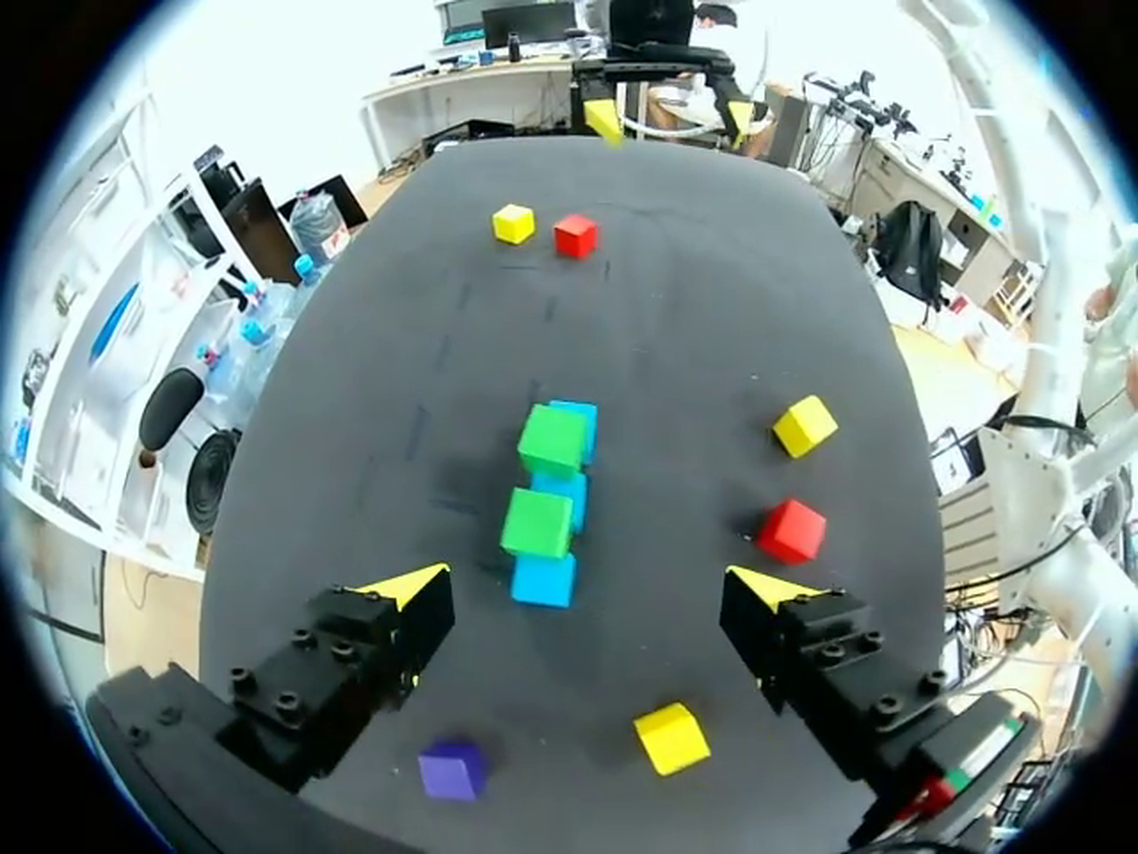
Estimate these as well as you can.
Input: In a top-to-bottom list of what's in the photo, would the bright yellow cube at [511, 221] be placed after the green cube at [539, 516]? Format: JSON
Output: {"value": "no"}
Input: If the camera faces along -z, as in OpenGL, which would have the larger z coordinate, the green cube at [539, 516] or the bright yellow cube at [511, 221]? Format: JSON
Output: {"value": "the green cube"}
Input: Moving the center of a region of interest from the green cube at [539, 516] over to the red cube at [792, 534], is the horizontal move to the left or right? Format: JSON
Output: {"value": "right"}
